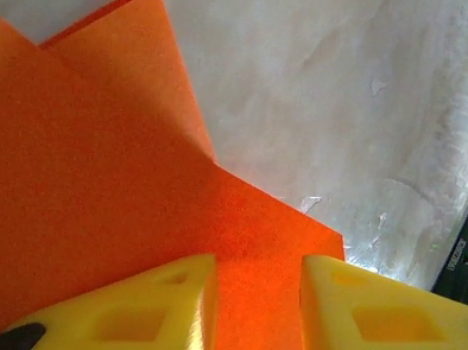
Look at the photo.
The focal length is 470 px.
L/R offset from the jaws to the orange paper at pixel [40, 183]: left by 3.0 cm
in-hand camera vertical offset from the gripper axis to the orange paper at pixel [40, 183]: up by 3.4 cm
estimated depth of the orange paper at pixel [40, 183]: 6.4 cm
